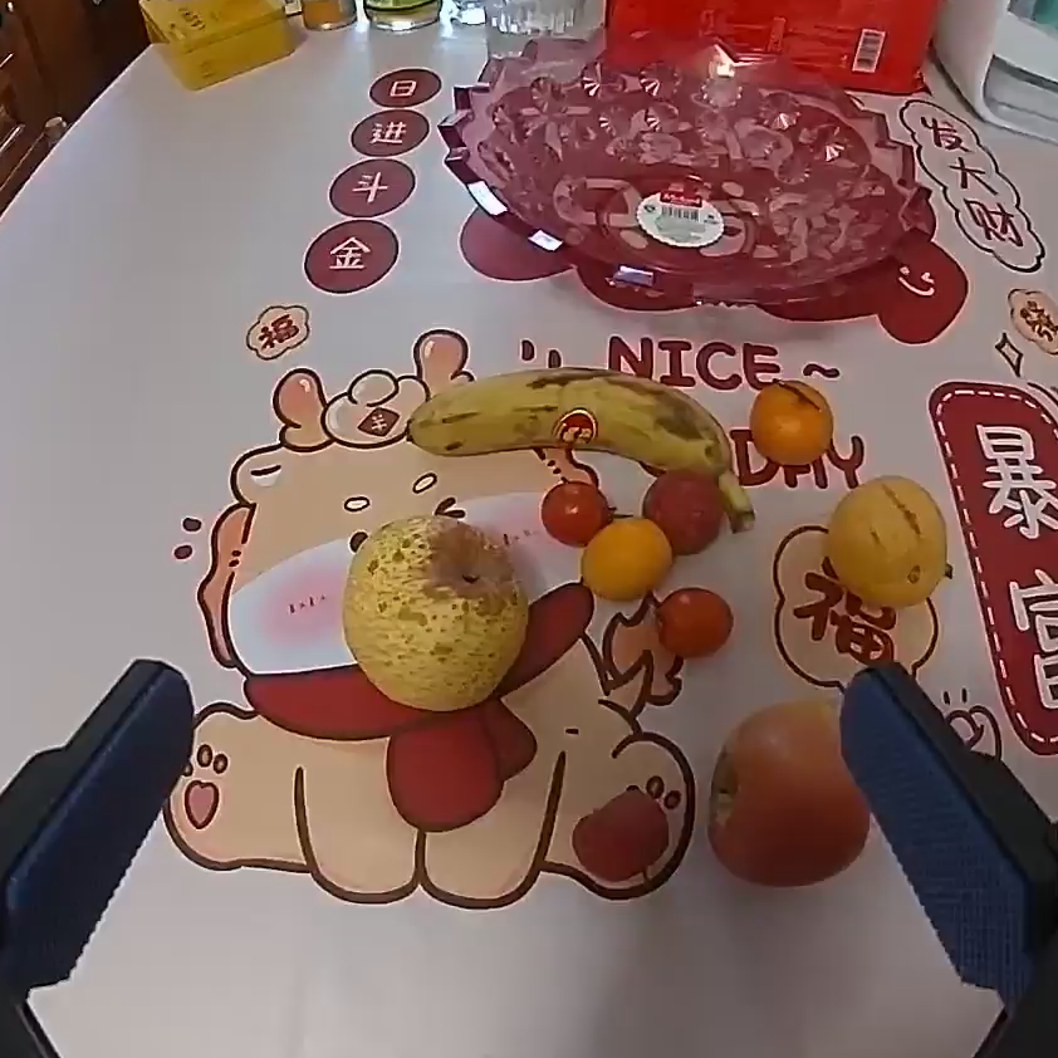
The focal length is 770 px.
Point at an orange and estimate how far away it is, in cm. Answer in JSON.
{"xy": [627, 554], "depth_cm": 29.1}
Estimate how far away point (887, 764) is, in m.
0.093
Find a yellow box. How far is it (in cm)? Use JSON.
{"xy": [215, 27], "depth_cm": 53.7}
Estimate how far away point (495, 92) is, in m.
0.423
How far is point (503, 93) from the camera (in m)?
0.427
